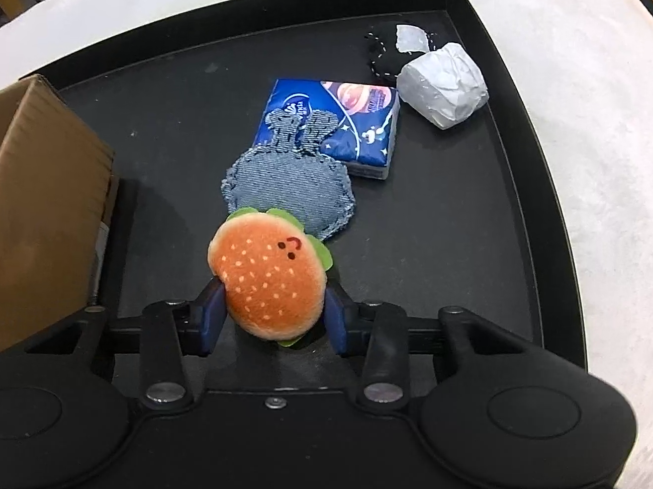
**Question:** which way does the blue tissue pack move in the image to get to the burger plush at pixel (x=272, y=269), up or down?
**Answer:** down

**Question:** Seen in the photo, is the small blue-grey plush at pixel (x=283, y=175) positioned left or right of the black tray at pixel (x=463, y=224)?
**Answer:** left

**Question:** Measured against the burger plush at pixel (x=272, y=269), does the black tray at pixel (x=463, y=224) sit left or right in the frame?
**Answer:** right

**Question:** Moving the burger plush at pixel (x=272, y=269) toward the small blue-grey plush at pixel (x=283, y=175): up or down, as seen in the picture?
**Answer:** up

**Question:** Against the blue tissue pack, is the black tray at pixel (x=463, y=224) down or up in the picture?
**Answer:** down

**Question:** Which way does the burger plush at pixel (x=272, y=269) need to move relative to the camera to reach the blue tissue pack, farther or closer?
**Answer:** farther

